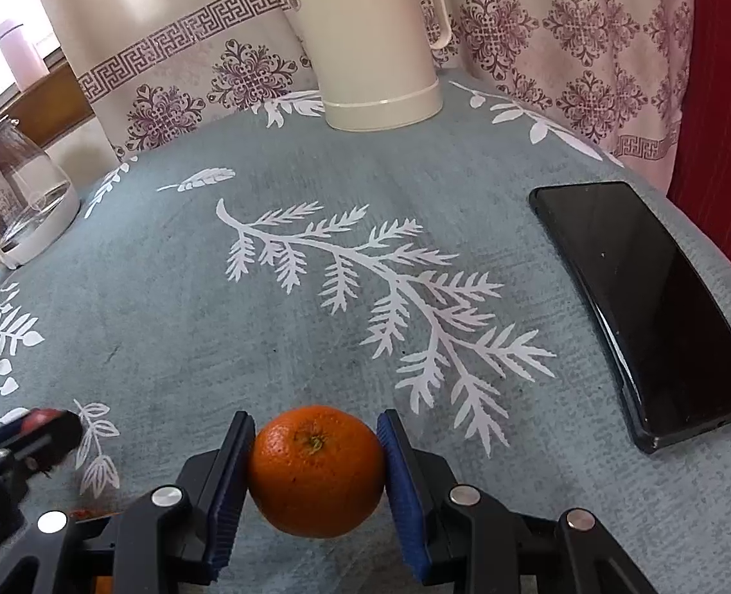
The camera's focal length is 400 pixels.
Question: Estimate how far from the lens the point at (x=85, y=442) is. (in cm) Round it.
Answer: 16 cm

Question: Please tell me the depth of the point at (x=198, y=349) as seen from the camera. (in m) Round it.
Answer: 0.20 m

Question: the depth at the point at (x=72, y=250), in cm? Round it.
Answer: 34 cm

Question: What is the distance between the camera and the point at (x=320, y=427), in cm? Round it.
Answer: 10 cm

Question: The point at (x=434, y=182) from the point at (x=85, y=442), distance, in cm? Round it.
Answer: 27 cm

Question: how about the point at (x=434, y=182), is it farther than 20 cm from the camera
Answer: yes

